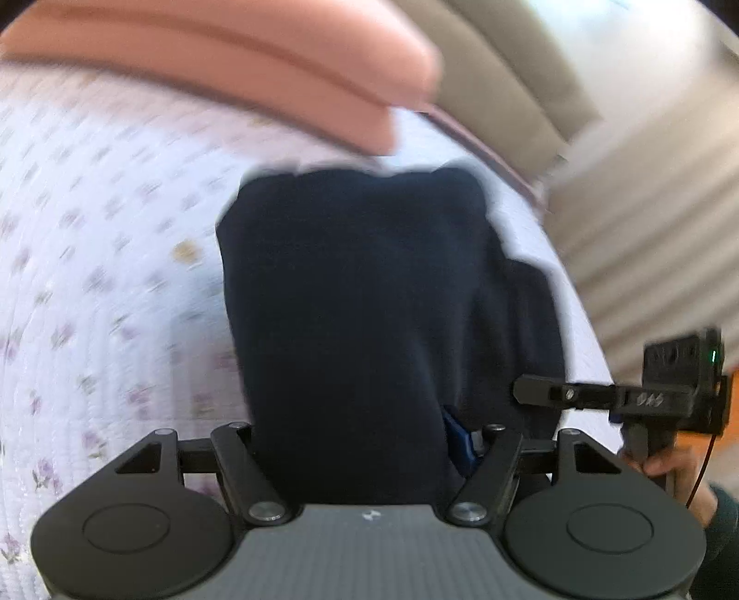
* **depth reading for the spot at pixel (x=553, y=64):** 81.3 cm
* **direct distance the spot at pixel (x=442, y=53)–the spot at pixel (x=614, y=101):** 109.5 cm
* **closest to lens, the spot at pixel (x=534, y=51) or the spot at pixel (x=614, y=101):** The spot at pixel (x=534, y=51)
